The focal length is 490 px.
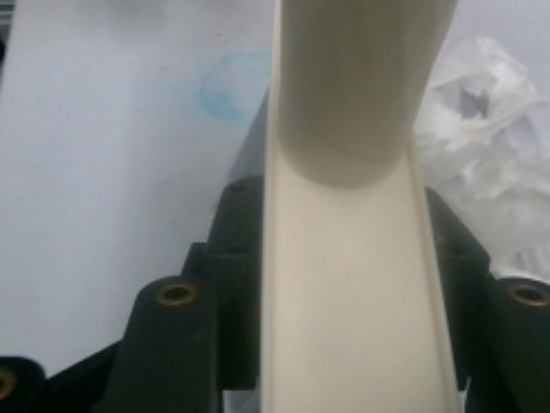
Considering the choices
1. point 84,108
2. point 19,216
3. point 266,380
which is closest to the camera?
point 266,380

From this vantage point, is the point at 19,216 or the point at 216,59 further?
the point at 216,59

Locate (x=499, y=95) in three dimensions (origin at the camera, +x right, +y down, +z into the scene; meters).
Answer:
(0.102, -0.051, 0.218)

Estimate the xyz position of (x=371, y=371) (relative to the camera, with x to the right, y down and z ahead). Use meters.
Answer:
(0.014, 0.024, 0.070)

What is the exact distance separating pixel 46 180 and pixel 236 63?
0.09 meters

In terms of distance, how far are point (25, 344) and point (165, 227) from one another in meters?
0.06

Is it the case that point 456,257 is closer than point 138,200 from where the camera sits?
Yes

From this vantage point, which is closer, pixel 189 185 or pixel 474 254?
pixel 474 254

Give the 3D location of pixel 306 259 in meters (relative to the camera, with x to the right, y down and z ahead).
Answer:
(0.005, 0.009, 0.081)

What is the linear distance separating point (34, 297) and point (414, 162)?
12.8 centimetres

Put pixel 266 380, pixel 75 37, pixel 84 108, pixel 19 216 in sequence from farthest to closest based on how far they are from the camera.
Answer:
pixel 75 37, pixel 84 108, pixel 19 216, pixel 266 380

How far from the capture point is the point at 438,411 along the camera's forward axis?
67 mm

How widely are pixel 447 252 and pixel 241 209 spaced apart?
0.04 meters

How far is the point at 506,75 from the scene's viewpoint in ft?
0.74

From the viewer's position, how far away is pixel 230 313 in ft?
0.26

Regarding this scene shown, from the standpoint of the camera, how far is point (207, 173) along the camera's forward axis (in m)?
0.19

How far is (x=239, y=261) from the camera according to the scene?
0.08 metres

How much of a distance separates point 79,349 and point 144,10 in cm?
16.1

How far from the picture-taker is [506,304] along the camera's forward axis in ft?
0.23

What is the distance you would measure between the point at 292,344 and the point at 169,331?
0.061 ft

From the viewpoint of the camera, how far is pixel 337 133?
3.36 inches

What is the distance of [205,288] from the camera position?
0.07m

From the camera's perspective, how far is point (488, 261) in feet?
0.27
